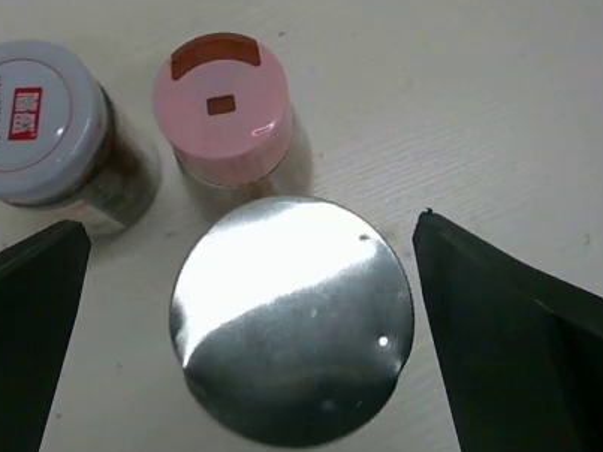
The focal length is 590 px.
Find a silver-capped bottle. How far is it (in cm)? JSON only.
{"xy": [292, 324], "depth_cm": 13.4}
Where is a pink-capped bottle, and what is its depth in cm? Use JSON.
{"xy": [223, 108], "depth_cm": 19.8}
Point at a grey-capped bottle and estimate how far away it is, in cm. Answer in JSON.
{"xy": [24, 123], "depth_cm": 21.4}
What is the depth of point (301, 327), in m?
0.134
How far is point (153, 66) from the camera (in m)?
0.323
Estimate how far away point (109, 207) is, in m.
0.262
